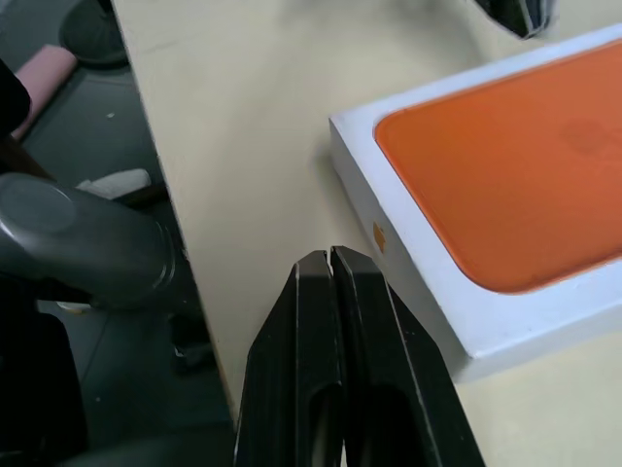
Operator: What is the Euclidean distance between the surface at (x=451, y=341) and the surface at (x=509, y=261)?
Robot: roughly 2.7 centimeters
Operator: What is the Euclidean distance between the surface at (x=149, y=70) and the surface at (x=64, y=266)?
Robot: roughly 20.8 centimeters
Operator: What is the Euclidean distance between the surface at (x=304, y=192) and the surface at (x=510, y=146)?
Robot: roughly 7.4 centimeters
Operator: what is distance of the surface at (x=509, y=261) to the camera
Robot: roughly 10.0 centimeters
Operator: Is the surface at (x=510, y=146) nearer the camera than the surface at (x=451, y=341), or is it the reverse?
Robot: the surface at (x=451, y=341)
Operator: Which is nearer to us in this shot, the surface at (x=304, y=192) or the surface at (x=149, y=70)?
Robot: the surface at (x=304, y=192)
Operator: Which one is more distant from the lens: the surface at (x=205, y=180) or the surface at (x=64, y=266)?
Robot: the surface at (x=64, y=266)
